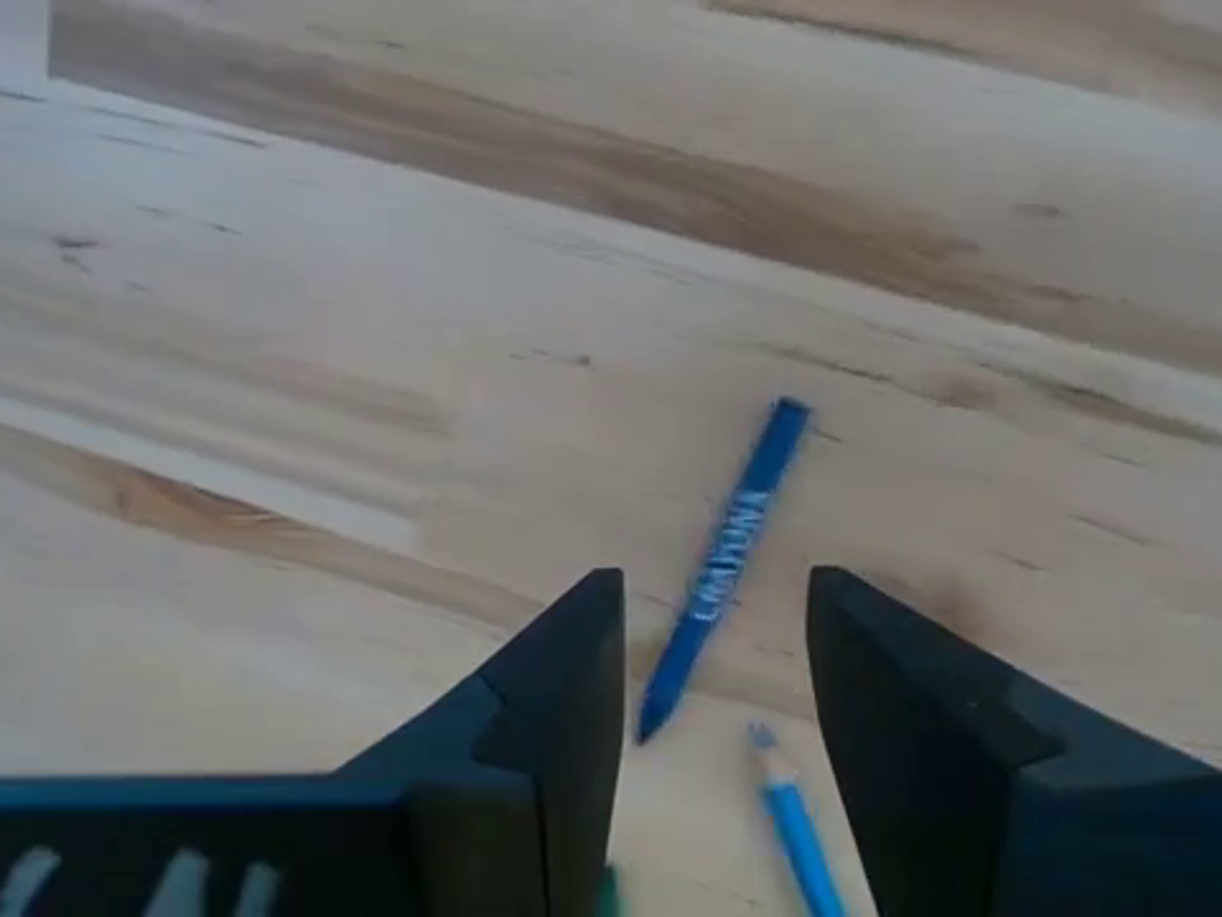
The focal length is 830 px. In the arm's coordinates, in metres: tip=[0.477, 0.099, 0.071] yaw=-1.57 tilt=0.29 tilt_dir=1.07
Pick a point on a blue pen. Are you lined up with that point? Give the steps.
Blue pen: at (714, 587)
Going straight down, the gripper lands at: (781, 479)
Gap right in the picture ~ -0.013 m
Gap up in the picture ~ -0.025 m
Picture right, in the arm's axes = (cos(yaw), sin(yaw)) = (cos(-1.57), sin(-1.57)) = (0.001, -1.000)
Picture up, in the arm's axes = (-sin(yaw), cos(yaw)) = (1.000, 0.001)
Move = gap right * picture right + gap up * picture up = -0.013 * (0.001, -1.000) + (-0.025) * (1.000, 0.001) = (-0.025, 0.013) m
Target = tip + move = (0.477, 0.099) + (-0.025, 0.013) = (0.452, 0.112) m
Distance to move = sqrt((-0.025)**2 + 0.013**2) = 0.028 m
Lined up (within 0.02 m)? 0.028 >= 0.02, so no
